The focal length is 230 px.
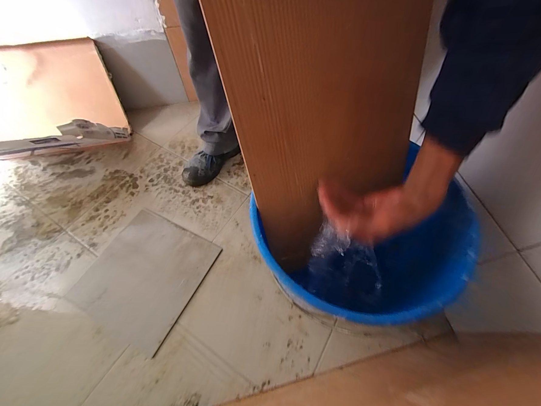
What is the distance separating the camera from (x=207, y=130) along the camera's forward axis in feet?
2.257

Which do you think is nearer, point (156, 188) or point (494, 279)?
point (494, 279)

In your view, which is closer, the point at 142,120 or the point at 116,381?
the point at 116,381

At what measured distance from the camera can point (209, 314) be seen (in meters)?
0.583

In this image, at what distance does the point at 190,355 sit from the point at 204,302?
115 mm

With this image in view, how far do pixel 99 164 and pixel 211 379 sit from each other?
78.4 centimetres

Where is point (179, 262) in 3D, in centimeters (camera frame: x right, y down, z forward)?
(-25.4, 16.5, 63.9)

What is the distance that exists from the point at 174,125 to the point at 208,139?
358 mm

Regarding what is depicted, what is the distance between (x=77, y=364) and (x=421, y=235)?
762 mm

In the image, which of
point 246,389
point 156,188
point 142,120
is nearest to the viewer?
point 246,389

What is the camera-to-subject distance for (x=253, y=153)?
11.96 inches

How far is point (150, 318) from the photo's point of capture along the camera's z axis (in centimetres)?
57.6

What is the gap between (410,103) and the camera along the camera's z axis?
1.233ft

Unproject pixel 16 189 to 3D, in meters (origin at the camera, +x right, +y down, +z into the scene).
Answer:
(-0.844, -0.045, 0.767)

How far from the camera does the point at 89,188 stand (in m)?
0.772

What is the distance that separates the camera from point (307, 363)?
0.535 m

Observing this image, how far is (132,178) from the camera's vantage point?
0.792 meters

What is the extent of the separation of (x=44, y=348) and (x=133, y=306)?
0.197 m

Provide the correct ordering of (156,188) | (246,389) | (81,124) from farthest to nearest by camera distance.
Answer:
(156,188)
(81,124)
(246,389)

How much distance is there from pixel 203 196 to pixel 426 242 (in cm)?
62.1

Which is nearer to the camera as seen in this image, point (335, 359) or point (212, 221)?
point (335, 359)

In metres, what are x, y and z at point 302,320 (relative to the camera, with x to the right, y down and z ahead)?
(0.080, 0.294, 0.580)

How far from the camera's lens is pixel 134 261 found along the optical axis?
0.646 meters
